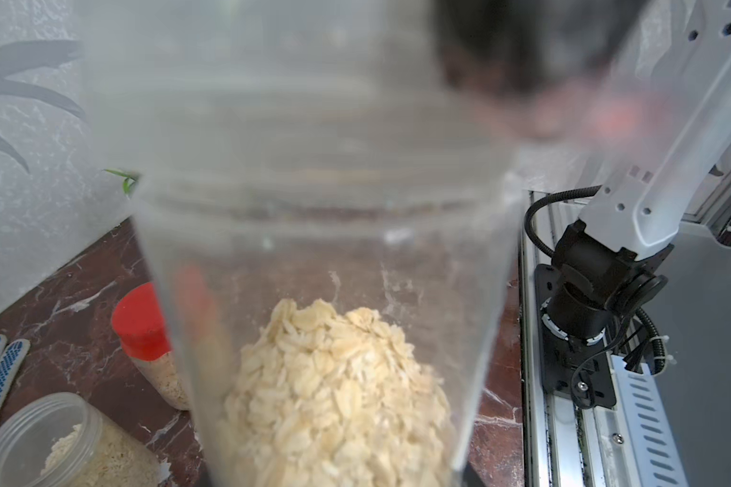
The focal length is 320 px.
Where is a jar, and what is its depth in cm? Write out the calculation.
Location: (138, 323)
Endpoints: (128, 293), (161, 396)
Size in the image = √((161 − 128)² + (396 − 293)²) = 108 px
True size ≈ 10.3 cm
Depth = focal length × true size / size in the image = 320 × 10.3 / 108 = 30.5 cm
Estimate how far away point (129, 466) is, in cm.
27.3
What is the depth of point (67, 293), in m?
0.487
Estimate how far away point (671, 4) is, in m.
0.438
